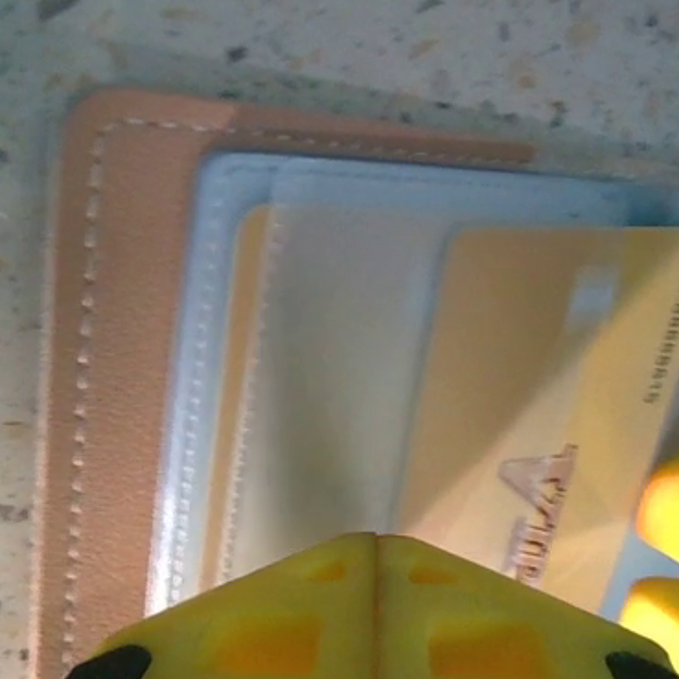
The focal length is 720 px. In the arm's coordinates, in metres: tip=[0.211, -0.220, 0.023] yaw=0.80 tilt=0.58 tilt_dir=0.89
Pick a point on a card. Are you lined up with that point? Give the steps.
Card: at (551, 370)
Going straight down, the gripper lands at: (338, 531)
Error right in the image ≈ 0.037 m
Error up in the image ≈ 0.015 m
Image right, in the arm's axes = (cos(yaw), sin(yaw)) = (cos(0.80), sin(0.80)) = (0.697, 0.717)
Image up, in the arm's axes = (-sin(yaw), cos(yaw)) = (-0.717, 0.697)
Move = error right × image right + error up × image up = 0.037 × (0.697, 0.717) + 0.015 × (-0.717, 0.697) = (0.015, 0.037) m
Goal = tip + move = (0.211, -0.220) + (0.015, 0.037) = (0.226, -0.183) m
Distance to move = √(0.015² + 0.037²) = 0.040 m
Lined up (within 0.02 m)? 0.040 ≥ 0.02, so no
